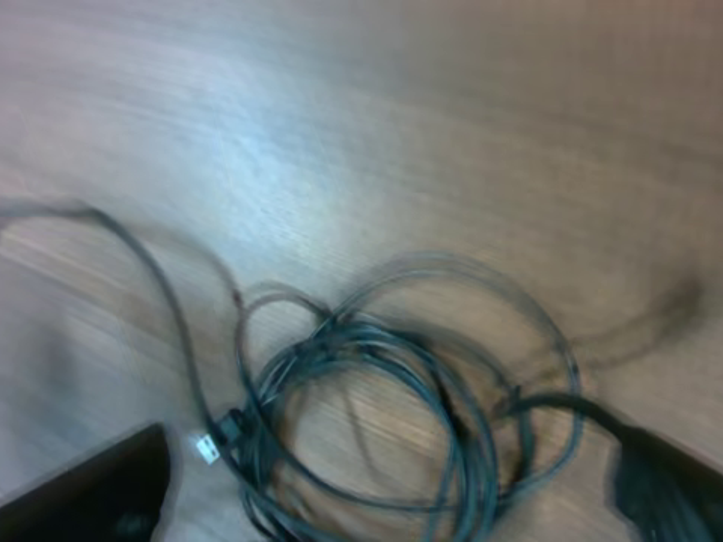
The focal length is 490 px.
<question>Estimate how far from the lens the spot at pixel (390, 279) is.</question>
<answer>Approx. 0.22 meters.</answer>
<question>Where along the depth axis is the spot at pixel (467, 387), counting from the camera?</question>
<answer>Approx. 0.20 meters.</answer>
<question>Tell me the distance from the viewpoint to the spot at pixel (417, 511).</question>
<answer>Approx. 0.21 meters.</answer>
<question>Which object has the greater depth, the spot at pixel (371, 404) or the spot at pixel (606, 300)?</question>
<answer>The spot at pixel (371, 404).</answer>
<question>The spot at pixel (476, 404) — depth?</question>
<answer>Approx. 0.20 meters.</answer>
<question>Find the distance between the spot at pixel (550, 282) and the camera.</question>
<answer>Approx. 0.20 meters.</answer>
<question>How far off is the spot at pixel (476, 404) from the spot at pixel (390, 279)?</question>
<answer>Approx. 0.07 meters.</answer>
